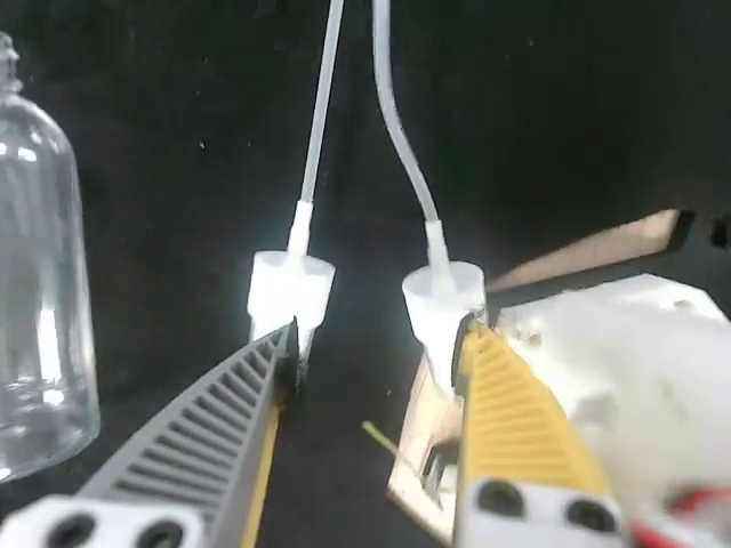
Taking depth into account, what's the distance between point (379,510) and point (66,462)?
roughly 111 millimetres
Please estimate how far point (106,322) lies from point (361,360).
roughly 87 millimetres
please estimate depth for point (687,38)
roughly 165 millimetres
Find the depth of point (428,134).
roughly 170 millimetres
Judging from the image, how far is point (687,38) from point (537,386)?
roughly 133 millimetres
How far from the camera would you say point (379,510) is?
roughly 184 millimetres
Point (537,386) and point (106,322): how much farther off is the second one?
roughly 71 millimetres
